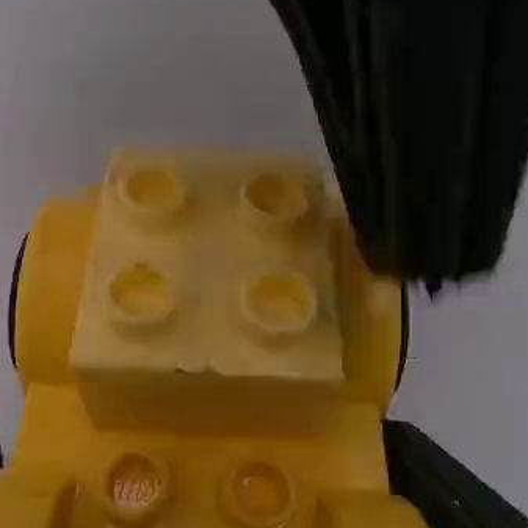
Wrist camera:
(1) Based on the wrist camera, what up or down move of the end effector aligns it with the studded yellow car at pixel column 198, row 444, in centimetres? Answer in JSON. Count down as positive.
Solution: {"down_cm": -1.4}
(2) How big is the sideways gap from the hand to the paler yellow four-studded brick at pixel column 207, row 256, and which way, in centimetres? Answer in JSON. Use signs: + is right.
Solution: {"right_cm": 0.2}
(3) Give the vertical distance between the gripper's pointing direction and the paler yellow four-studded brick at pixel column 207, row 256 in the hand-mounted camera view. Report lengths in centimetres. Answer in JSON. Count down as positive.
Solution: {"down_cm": -3.7}
